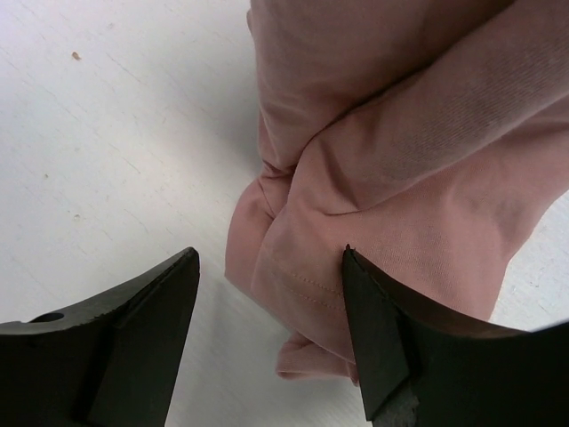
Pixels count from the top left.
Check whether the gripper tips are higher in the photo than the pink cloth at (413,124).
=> no
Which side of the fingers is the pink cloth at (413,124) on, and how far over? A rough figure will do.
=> 4 centimeters to the right
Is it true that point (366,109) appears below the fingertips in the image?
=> no
